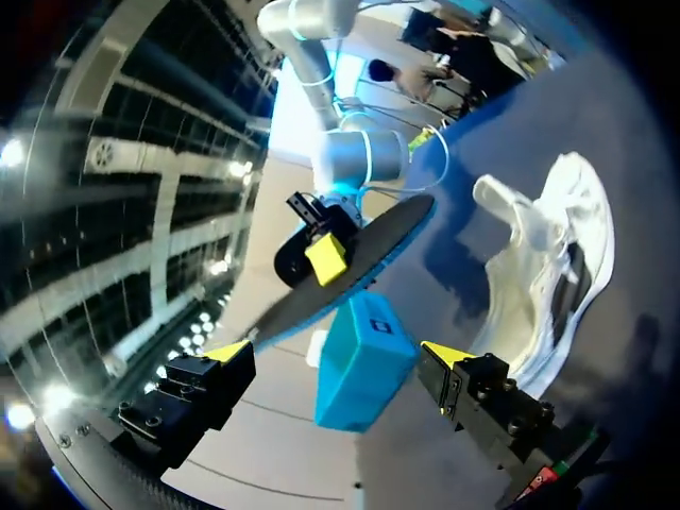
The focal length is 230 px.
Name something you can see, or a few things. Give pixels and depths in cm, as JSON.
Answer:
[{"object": "insole", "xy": [356, 269], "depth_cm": 14.0}]

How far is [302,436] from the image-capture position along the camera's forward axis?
156.9 centimetres

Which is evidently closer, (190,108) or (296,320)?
(296,320)

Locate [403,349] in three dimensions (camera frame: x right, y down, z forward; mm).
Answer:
(140, 191, 443)

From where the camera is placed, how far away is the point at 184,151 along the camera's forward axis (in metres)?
3.617

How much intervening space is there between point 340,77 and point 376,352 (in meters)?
1.880

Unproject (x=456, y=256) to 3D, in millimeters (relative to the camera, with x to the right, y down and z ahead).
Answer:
(251, -8, 431)

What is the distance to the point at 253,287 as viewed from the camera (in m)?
2.722

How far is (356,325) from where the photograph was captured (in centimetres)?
48.8

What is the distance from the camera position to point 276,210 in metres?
2.421

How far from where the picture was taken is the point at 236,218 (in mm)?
6508

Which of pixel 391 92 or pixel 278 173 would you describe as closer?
pixel 391 92

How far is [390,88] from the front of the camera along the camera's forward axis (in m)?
1.471

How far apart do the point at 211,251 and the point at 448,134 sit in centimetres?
674.5

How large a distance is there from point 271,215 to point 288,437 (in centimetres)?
231.1

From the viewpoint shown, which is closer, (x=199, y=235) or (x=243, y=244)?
(x=199, y=235)

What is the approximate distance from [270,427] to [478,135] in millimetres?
2334

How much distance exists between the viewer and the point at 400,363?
0.431 m
